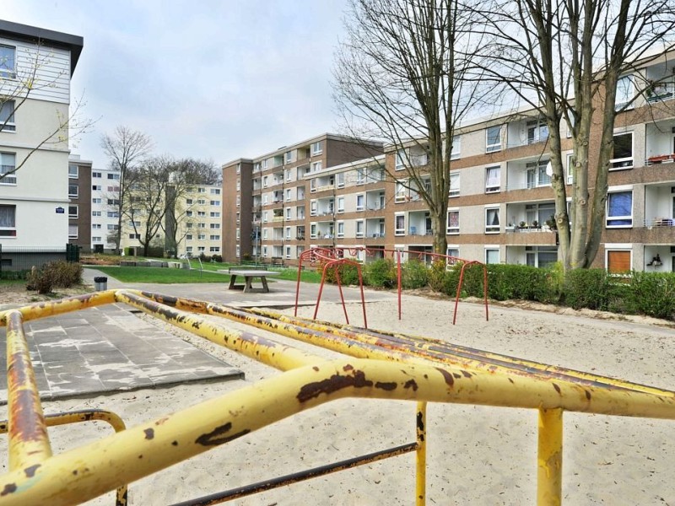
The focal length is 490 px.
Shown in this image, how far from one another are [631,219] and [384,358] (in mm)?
27644

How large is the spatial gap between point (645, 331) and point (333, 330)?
35.2 ft

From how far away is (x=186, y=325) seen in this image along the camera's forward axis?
136cm

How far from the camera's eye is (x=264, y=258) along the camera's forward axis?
6141cm

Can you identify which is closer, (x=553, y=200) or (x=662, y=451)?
(x=662, y=451)

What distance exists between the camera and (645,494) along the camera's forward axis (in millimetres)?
3152

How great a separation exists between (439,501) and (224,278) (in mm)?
22051

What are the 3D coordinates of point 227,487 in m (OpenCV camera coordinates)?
(-0.70, 1.49, 3.10)

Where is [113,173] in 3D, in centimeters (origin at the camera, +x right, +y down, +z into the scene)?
(-3527, -1255, 7706)

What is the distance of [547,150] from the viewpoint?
1100 inches

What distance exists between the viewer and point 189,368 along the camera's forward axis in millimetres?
5875

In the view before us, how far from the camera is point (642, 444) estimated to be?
159 inches

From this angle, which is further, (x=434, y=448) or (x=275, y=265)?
(x=275, y=265)

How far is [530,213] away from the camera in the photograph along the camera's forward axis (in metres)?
30.6

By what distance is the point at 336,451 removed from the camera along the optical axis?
3.71 m

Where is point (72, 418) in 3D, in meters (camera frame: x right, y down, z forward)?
(-1.13, 0.71, 2.09)

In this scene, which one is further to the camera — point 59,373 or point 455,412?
point 59,373

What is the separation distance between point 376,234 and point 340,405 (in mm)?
39369

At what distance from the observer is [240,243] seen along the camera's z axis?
2564 inches

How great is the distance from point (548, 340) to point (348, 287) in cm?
1241

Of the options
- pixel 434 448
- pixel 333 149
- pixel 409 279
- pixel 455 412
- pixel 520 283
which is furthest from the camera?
pixel 333 149

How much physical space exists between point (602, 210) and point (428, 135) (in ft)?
24.3

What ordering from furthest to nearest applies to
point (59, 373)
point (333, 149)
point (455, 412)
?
point (333, 149) > point (59, 373) > point (455, 412)
